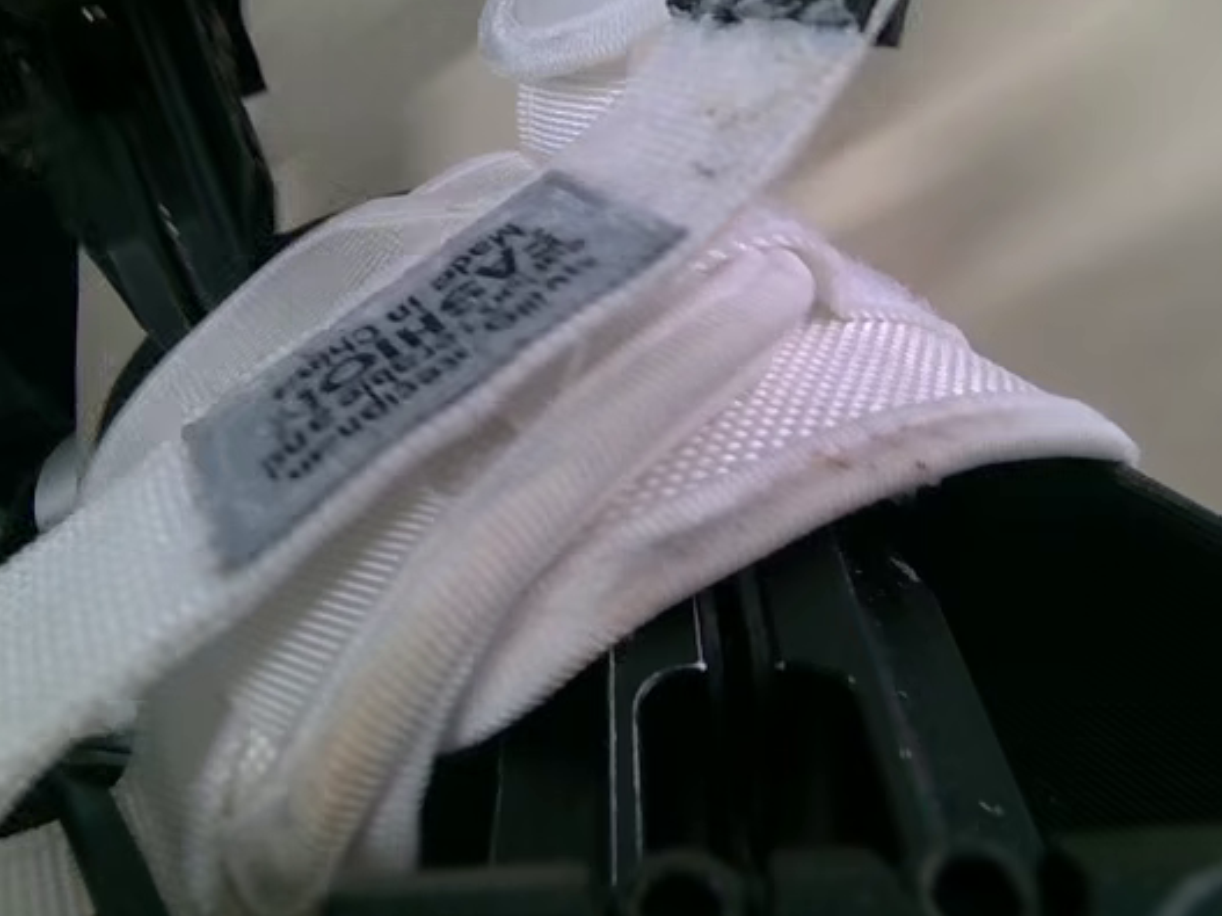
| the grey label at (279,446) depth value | 6.2 cm. |
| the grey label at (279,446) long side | 3.6 cm. |
